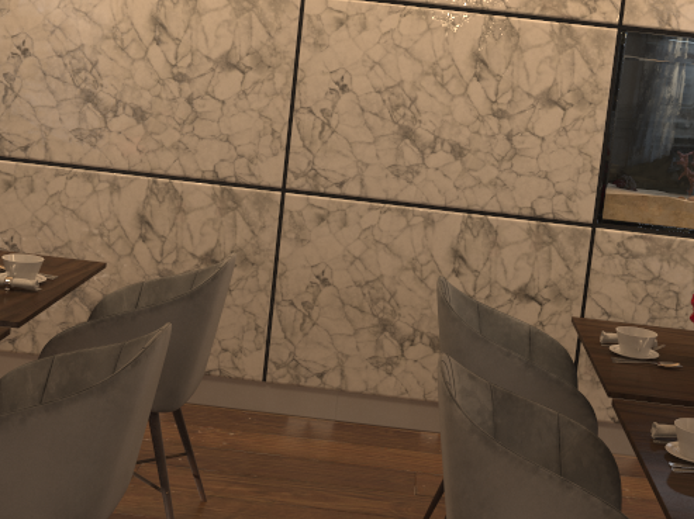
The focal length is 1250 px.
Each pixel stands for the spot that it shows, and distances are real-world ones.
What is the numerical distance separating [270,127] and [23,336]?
1.34 metres

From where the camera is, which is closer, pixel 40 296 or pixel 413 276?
pixel 40 296

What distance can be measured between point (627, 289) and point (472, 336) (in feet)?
5.15

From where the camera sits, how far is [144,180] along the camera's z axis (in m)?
5.01

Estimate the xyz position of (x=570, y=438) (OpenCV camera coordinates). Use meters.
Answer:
(0.56, 0.44, 3.12)

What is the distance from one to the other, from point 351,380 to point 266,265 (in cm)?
58

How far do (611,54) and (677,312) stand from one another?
107 cm

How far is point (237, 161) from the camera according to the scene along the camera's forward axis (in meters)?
4.97

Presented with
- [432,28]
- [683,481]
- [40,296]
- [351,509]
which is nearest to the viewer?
[683,481]

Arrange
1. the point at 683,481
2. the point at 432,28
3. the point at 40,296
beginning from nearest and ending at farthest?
1. the point at 683,481
2. the point at 40,296
3. the point at 432,28

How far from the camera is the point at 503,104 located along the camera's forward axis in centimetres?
486

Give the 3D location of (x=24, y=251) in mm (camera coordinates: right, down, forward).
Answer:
(-1302, -38, 5102)

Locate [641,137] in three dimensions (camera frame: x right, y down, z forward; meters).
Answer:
(1.16, -0.48, 4.86)

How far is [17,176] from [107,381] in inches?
101

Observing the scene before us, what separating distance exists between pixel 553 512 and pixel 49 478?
3.49 ft

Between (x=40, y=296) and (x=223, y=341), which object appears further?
(x=223, y=341)

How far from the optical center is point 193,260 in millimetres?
5061

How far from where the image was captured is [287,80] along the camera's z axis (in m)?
4.90

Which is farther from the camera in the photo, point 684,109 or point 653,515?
point 684,109

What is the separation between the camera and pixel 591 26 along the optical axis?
4794 mm

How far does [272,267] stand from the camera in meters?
5.04

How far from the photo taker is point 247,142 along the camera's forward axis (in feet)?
16.3

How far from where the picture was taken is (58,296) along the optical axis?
3.73 metres
